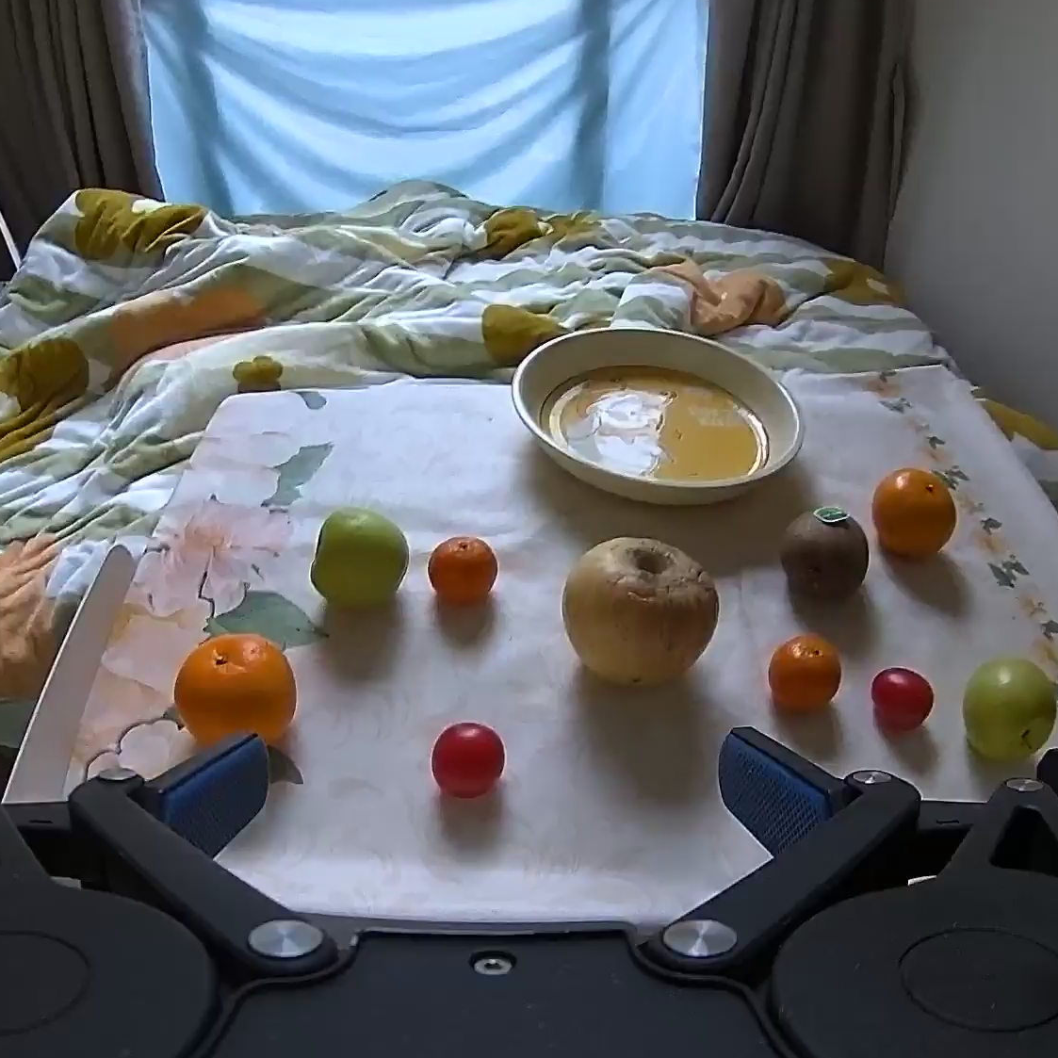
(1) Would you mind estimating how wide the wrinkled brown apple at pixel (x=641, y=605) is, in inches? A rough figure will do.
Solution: 3
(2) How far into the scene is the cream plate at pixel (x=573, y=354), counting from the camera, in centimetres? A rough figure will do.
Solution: 50
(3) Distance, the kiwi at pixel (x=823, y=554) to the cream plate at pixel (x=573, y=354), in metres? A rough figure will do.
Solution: 0.25
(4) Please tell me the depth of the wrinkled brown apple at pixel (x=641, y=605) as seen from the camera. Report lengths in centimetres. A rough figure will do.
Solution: 29
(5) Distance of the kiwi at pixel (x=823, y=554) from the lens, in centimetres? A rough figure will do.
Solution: 34
